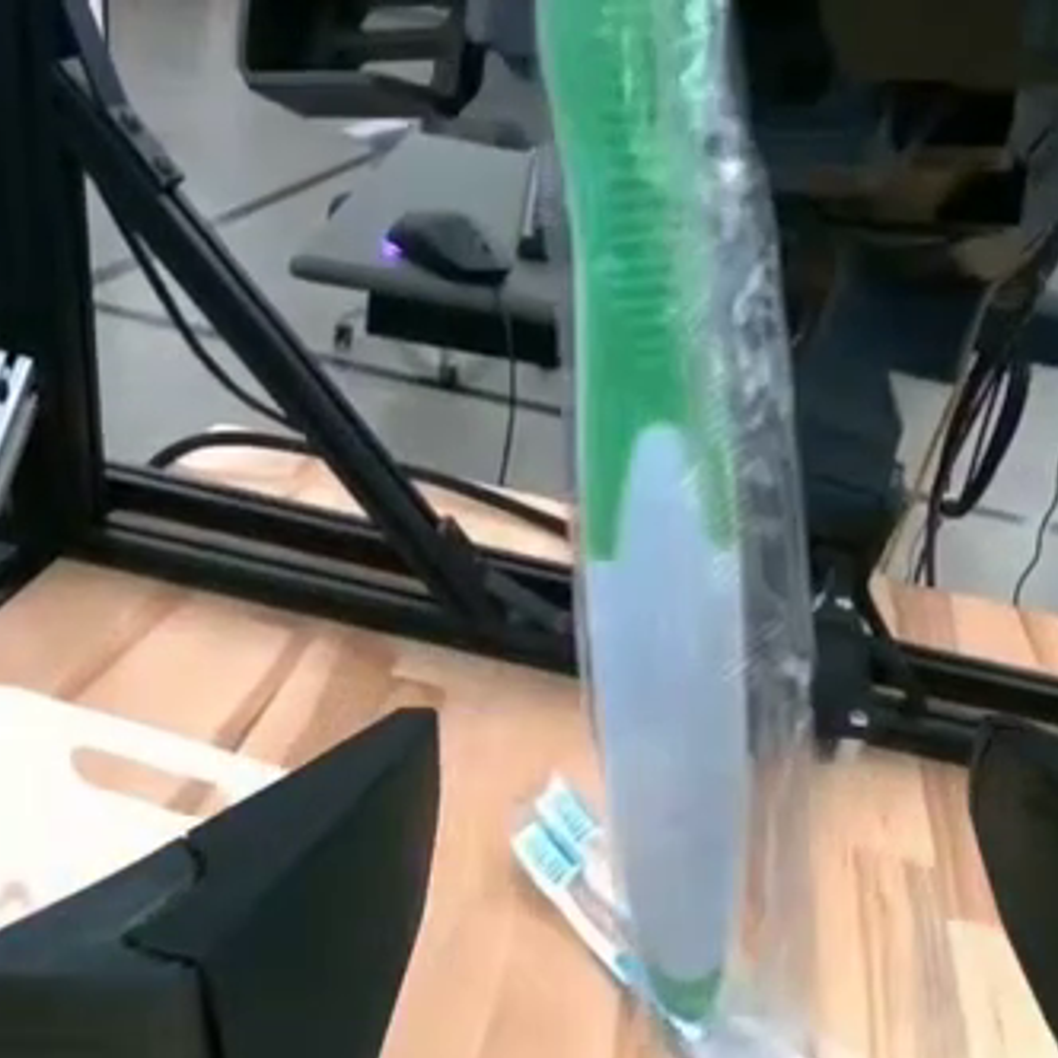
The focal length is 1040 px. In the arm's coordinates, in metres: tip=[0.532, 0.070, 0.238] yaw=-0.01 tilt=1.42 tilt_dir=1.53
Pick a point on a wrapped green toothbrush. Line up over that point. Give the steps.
Wrapped green toothbrush: pixel (661, 543)
Spot straight below the gripper: (710, 752)
Offset right in the picture ≈ -0.011 m
Offset up in the picture ≈ -0.008 m (measured in the arm's xy plane; from this camera angle, the point appears above the landing spot)
Picture right, in the arm's axes = (cos(yaw), sin(yaw)) = (cos(-0.01), sin(-0.01)) = (1.000, -0.010)
Picture up, in the arm's axes = (-sin(yaw), cos(yaw)) = (0.010, 1.000)
Move = offset right × picture right + offset up × picture up = -0.011 × (1.000, -0.010) + (-0.008) × (0.010, 1.000) = (-0.011, -0.008) m
New position = tip + move = (0.532, 0.070) + (-0.011, -0.008) = (0.521, 0.062) m
Length of the move = √((-0.011)² + (-0.008)²) = 0.014 m
Lined up already (within 0.02 m)? 0.014 < 0.02, so yes
